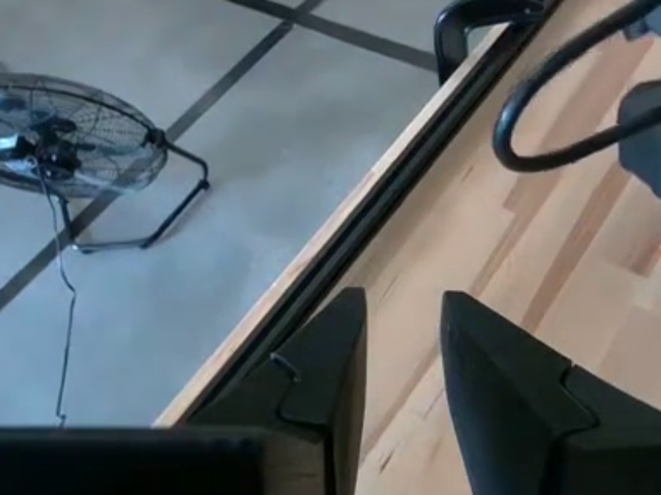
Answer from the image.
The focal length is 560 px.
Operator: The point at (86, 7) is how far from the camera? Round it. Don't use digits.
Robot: One hundred inches
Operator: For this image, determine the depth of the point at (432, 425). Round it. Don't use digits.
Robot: Fourteen inches
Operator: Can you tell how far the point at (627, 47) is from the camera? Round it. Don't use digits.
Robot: Nineteen inches
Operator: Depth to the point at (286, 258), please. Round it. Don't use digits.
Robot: Sixty inches
